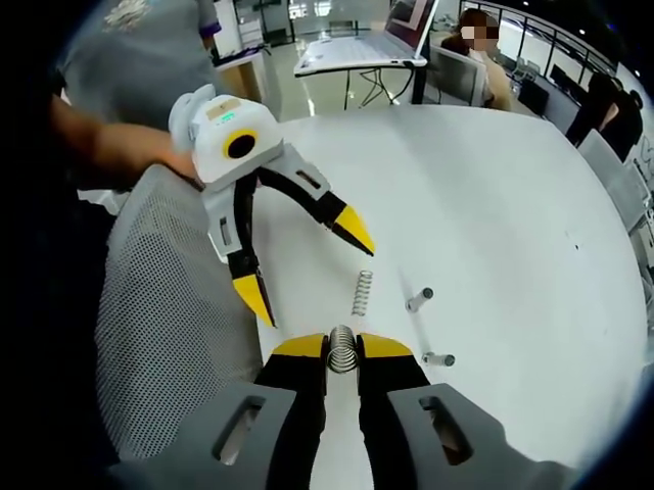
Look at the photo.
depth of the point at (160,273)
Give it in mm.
Approx. 167 mm.
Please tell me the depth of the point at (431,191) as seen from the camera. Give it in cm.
Approx. 31.4 cm.
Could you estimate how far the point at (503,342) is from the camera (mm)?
Approx. 191 mm.
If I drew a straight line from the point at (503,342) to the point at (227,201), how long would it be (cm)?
Approx. 34.7 cm.
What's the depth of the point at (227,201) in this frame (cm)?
Approx. 16.6 cm.
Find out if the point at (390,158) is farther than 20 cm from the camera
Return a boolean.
True
